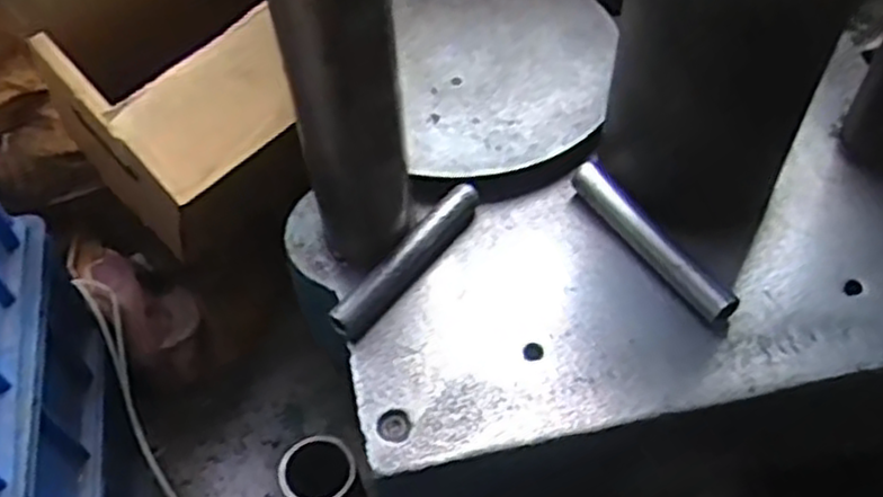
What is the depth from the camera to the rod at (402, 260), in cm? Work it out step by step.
Edges: (337, 333), (477, 193)
Physical size parallel to the image plane: about 13.3 cm
Size in the image = sqrt((477 - 337)^2 + (333 - 193)^2) = 198 px
Focal length: about 810 px
Distance from the camera = focal length * physical size / size in the image = 810 * 13.3 / 198 = 54.4 cm
